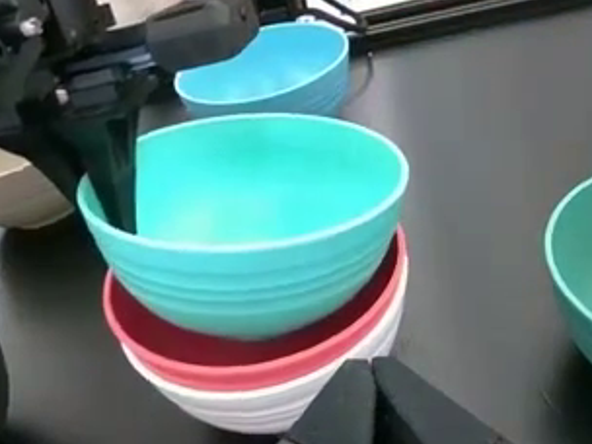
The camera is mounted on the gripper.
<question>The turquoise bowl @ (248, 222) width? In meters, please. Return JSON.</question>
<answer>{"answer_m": 0.128}</answer>
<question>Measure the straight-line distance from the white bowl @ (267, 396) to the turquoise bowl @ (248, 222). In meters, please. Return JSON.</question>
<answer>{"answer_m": 0.132}</answer>
